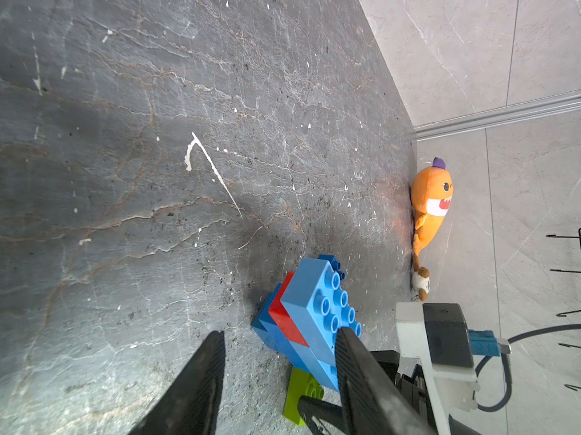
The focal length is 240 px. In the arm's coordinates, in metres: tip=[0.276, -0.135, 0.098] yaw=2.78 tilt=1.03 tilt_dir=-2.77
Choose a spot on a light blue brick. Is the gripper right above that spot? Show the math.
Light blue brick: at (313, 299)
Where the gripper would land: (171, 311)
Error right in the image ≈ 0.039 m
Error up in the image ≈ 0.009 m
Image right, in the arm's axes = (cos(yaw), sin(yaw)) = (cos(2.78), sin(2.78)) = (-0.935, 0.354)
Image up, in the arm's axes = (-sin(yaw), cos(yaw)) = (-0.354, -0.935)
Move = error right × image right + error up × image up = 0.039 × (-0.935, 0.354) + 0.009 × (-0.354, -0.935) = (-0.040, 0.005) m
Target = tip + move = (0.276, -0.135) + (-0.040, 0.005) = (0.236, -0.130) m
Length of the move = √((-0.040)² + 0.005²) = 0.040 m
Lined up (within 0.02 m)? 0.040 ≥ 0.02, so no
